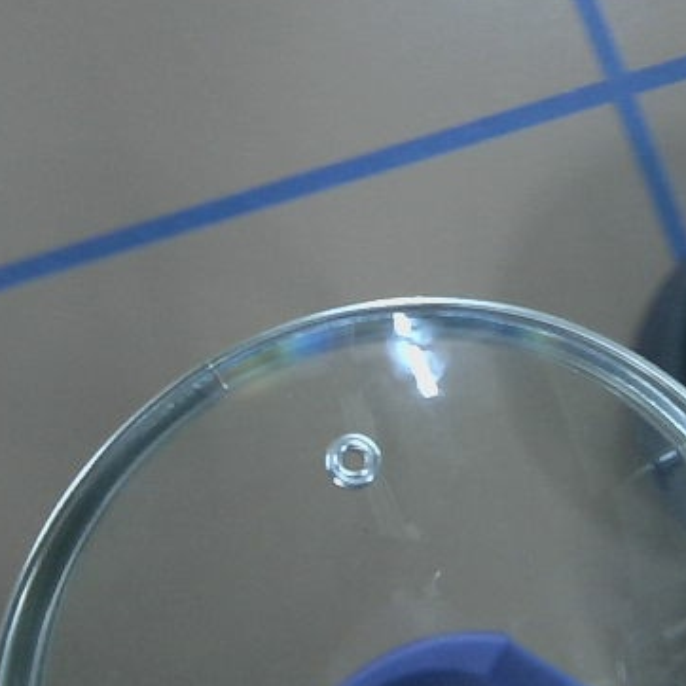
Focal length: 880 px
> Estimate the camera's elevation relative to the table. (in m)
Roughly 0.370 m.
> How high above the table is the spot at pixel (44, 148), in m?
Roughly 0.000 m.
